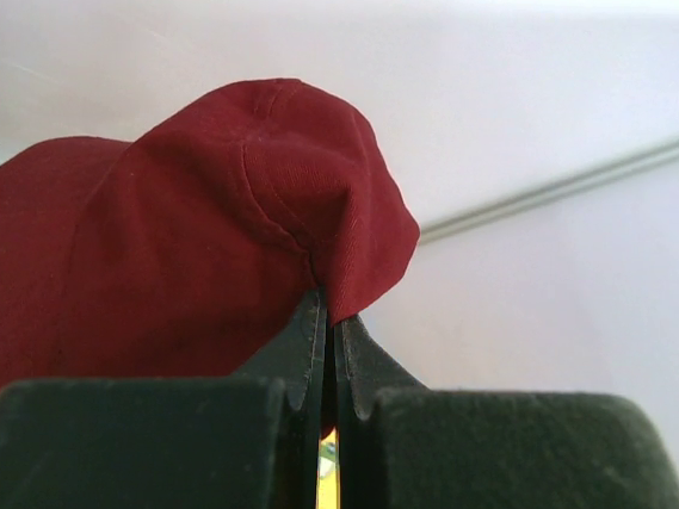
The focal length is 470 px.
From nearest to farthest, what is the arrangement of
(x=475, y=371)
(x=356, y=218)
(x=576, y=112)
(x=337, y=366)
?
(x=337, y=366), (x=356, y=218), (x=576, y=112), (x=475, y=371)

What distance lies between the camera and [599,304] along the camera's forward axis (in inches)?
28.55

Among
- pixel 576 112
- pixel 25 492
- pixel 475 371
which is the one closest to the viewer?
pixel 25 492

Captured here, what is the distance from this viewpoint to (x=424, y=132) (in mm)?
569

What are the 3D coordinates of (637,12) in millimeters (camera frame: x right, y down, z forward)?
(276, -224, 425)

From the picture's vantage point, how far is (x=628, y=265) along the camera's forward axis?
0.712 m

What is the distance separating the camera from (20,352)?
0.137m

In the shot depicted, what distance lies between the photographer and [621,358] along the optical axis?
27.54 inches

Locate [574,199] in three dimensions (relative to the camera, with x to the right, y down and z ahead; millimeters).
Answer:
(387, -91, 766)

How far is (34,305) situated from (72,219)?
0.030 meters

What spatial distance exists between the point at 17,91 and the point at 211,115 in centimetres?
33.3

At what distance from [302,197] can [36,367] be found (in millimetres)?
94

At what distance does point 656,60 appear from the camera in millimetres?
505

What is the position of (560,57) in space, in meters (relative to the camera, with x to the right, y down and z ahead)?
(0.225, -0.201, 0.471)

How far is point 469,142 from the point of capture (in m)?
0.616

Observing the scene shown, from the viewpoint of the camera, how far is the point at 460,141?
60.7 centimetres

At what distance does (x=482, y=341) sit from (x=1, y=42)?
0.754 m

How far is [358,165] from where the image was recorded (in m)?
0.140

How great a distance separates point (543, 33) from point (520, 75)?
60 mm

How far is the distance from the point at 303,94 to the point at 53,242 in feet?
0.314

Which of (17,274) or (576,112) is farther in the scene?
(576,112)

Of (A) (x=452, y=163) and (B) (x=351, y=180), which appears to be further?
(A) (x=452, y=163)

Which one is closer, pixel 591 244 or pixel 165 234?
pixel 165 234
